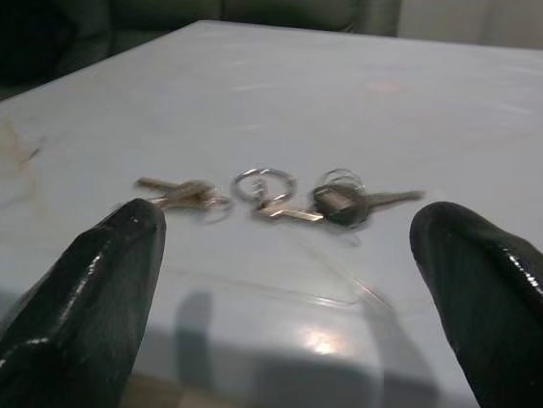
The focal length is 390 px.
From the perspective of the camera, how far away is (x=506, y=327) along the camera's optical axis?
69 millimetres

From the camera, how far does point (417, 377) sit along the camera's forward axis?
0.517 feet

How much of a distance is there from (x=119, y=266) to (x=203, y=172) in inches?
8.26

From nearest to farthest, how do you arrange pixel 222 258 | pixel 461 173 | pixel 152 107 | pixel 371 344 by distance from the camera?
pixel 371 344 → pixel 222 258 → pixel 461 173 → pixel 152 107

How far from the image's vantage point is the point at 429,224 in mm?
97

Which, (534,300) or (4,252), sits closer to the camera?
(534,300)

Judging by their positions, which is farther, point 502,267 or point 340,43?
point 340,43

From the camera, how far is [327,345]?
0.165 m

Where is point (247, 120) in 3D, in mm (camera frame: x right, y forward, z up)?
(-23, 368, 80)

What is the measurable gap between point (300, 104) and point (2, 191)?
0.282 metres

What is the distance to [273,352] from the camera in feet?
0.537

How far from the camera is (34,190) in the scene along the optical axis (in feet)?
0.818

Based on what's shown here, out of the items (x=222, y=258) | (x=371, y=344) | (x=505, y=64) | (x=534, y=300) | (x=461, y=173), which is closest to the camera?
(x=534, y=300)

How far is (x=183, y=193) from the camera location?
24.7cm

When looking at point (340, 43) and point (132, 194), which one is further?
point (340, 43)

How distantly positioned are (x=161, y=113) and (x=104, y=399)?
341 millimetres

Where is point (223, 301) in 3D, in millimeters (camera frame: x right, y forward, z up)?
(-22, 181, -45)

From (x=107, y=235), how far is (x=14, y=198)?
21.3 centimetres

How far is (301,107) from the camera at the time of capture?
40.8 cm

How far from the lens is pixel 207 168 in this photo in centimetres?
28.1

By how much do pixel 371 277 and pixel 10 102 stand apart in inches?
15.12

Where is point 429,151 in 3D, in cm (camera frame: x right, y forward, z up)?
(13.2, 32.9, 4.4)
